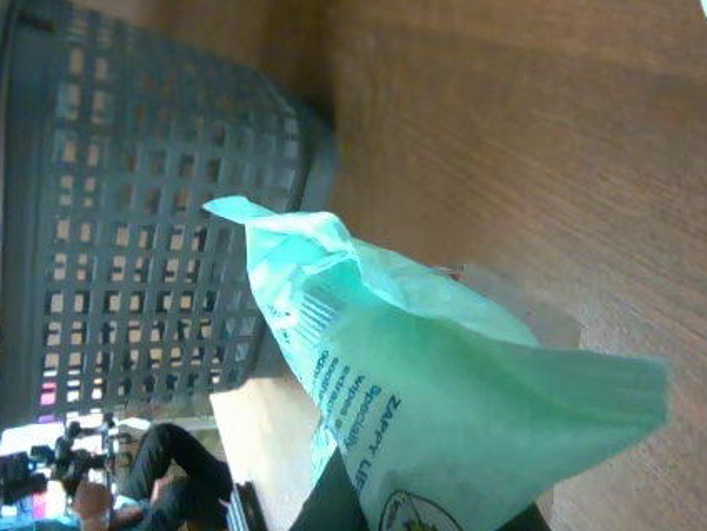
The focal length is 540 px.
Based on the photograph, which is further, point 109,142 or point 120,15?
point 120,15

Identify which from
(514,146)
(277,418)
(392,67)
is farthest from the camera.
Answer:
(277,418)

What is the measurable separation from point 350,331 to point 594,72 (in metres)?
0.248

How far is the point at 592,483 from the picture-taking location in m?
0.255

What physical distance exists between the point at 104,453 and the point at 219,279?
2.009 metres

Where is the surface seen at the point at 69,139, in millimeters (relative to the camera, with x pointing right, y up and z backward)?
(-217, 97, -439)

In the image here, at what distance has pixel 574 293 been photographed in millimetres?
274

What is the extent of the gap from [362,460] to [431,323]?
2.3 centimetres

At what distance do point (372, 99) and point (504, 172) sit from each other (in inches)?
8.30

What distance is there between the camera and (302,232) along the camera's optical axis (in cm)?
12.4

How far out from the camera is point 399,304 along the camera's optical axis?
3.61 inches

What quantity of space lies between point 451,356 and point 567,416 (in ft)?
0.060

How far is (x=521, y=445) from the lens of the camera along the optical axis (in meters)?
0.066

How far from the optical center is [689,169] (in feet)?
0.722

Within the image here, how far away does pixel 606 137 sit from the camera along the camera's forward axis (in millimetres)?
262

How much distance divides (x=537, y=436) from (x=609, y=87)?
24.9cm

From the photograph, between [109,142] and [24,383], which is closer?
[109,142]

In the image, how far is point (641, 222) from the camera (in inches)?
9.47

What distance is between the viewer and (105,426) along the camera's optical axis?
7.523 ft

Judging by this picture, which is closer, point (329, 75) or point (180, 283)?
point (180, 283)

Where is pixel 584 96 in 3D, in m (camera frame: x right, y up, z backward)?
(0.124, 0.091, -0.276)

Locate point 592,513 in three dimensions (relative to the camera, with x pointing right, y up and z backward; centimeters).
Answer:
(11.7, -12.1, -25.4)

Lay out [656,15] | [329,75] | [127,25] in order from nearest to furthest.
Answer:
[656,15]
[127,25]
[329,75]
